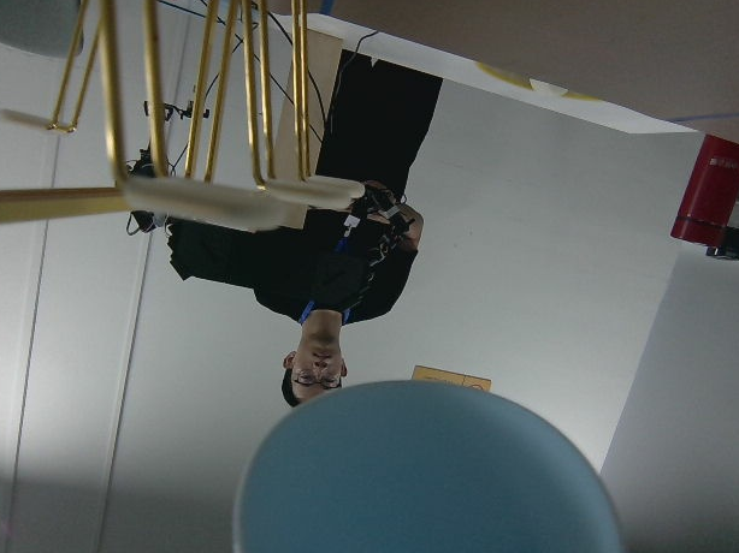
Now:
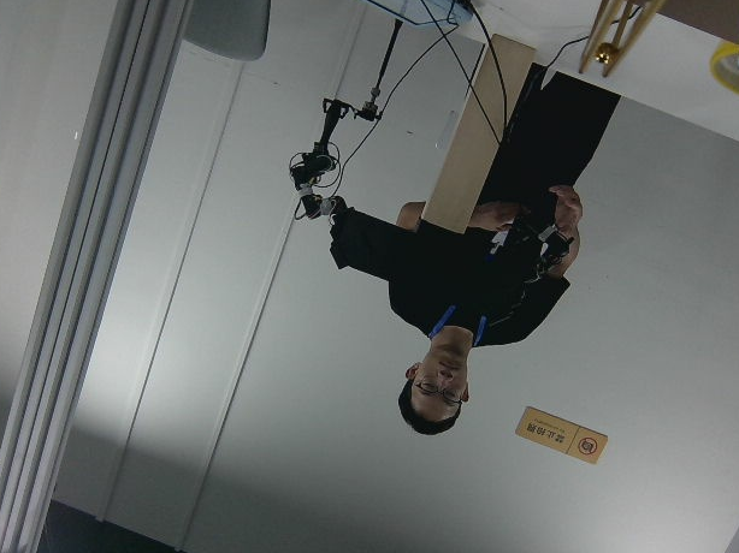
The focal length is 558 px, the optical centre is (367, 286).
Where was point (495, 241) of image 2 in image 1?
[347, 223]
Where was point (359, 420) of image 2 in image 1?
[256, 408]
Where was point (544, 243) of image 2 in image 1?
[389, 222]
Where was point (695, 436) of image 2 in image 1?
[565, 366]
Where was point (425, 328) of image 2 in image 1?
[294, 315]
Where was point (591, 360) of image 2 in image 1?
[466, 312]
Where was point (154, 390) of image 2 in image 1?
[34, 417]
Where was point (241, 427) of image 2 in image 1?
[136, 437]
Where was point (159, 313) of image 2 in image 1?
[23, 337]
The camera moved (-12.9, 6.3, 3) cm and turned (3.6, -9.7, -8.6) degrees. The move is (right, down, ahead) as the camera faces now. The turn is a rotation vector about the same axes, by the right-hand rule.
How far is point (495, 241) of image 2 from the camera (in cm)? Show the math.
Match in image 1: (347, 223)
Lens distortion: small
Corrected for the turn = (347, 223) rotated by (-3.6, 9.7, 8.6) degrees = (449, 263)
Parallax in x = 449 - 495 = -46 px
Pixels from centre = 449 - 367 = 82 px
Depth = (focal length · move right - pixels from centre · move ahead) / parallax = (558 · (-12.9) - 82 · 3) / (-46) = (-7198.2 - 246) / (-46) = -7444.2 / (-46) = 161.8 cm
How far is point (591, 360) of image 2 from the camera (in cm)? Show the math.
Match in image 1: (466, 312)
Lens distortion: small
Corrected for the turn = (466, 312) rotated by (-3.6, 9.7, 8.6) degrees = (560, 372)
Parallax in x = 560 - 591 = -31 px
Pixels from centre = 560 - 367 = 193 px
Depth = (focal length · move right - pixels from centre · move ahead) / parallax = (558 · (-12.9) - 193 · 3) / (-31) = (-7198.2 - 579) / (-31) = -7777.2 / (-31) = 250.9 cm
